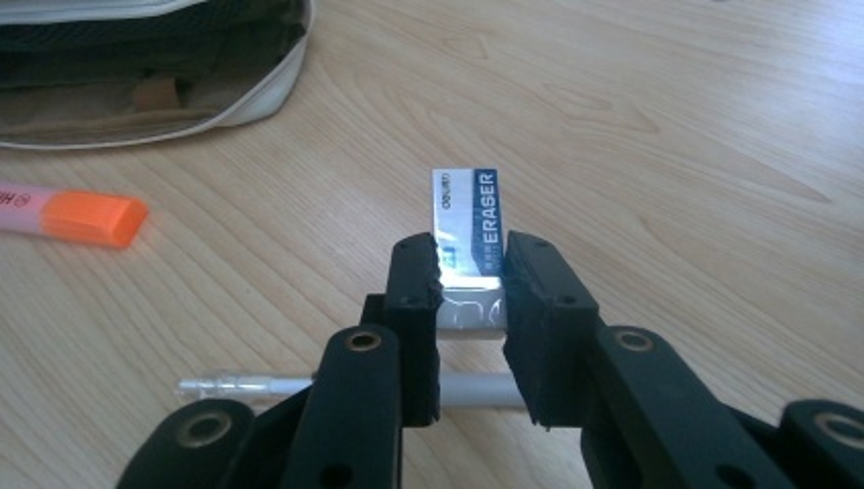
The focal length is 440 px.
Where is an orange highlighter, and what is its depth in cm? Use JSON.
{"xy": [90, 219], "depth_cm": 20.1}
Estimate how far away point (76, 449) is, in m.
0.163
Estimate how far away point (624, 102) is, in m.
0.220
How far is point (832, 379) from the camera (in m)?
0.148
